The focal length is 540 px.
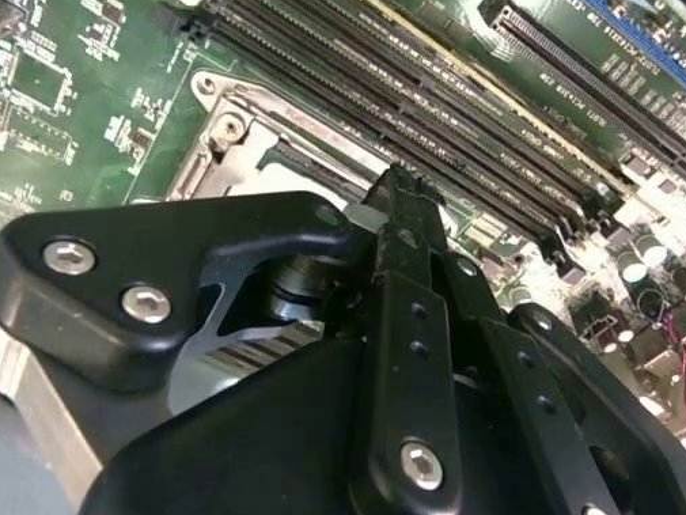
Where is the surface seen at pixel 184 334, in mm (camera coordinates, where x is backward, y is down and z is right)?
(-72, 10, -21)

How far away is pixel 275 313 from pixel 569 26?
0.384 feet

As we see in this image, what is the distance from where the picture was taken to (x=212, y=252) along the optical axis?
86 millimetres

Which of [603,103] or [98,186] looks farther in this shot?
[98,186]

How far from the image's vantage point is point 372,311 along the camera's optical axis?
3.63 inches

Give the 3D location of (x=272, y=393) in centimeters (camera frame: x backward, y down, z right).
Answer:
(-7.2, 1.8, -0.9)

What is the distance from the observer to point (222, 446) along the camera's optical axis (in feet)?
0.206

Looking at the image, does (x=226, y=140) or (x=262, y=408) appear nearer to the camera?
(x=262, y=408)

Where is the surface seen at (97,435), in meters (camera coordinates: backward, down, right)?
(-0.065, 0.021, -0.029)

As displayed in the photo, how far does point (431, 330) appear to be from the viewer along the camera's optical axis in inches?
3.47

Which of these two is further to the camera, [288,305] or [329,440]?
[288,305]

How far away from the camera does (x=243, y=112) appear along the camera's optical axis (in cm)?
16.5

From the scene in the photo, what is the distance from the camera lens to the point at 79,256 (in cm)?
7.3

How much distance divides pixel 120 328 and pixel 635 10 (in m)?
0.116

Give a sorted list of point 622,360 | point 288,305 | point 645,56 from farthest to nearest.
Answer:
point 622,360, point 645,56, point 288,305

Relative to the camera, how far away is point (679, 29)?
0.088 metres

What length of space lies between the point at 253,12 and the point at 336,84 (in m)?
0.031

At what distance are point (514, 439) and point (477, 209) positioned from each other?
4.76 inches

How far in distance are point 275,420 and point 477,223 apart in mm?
139

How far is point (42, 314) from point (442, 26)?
0.129 m

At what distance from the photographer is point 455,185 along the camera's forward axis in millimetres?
180

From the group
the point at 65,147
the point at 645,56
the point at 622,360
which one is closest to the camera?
the point at 645,56

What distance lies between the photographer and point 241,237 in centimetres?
9.2
